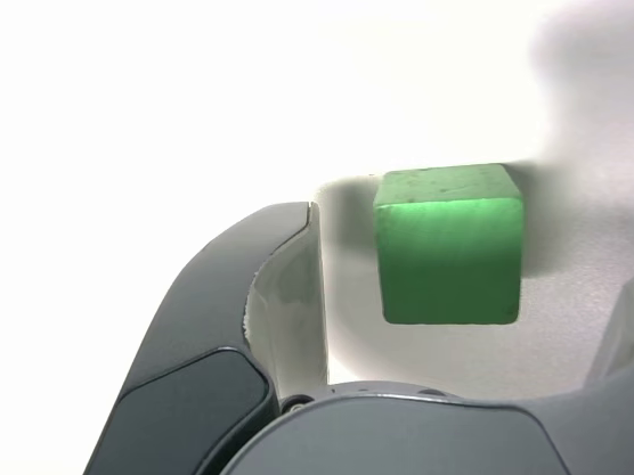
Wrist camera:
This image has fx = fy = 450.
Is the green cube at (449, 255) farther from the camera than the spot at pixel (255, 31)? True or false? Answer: false
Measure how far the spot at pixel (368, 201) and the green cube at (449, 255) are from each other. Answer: 5.4 centimeters
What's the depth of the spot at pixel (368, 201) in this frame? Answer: 16.6 centimeters
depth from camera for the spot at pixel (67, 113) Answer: 18.0 centimeters
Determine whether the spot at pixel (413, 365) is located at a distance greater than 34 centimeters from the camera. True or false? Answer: false
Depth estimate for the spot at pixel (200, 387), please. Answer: 6.9 centimeters
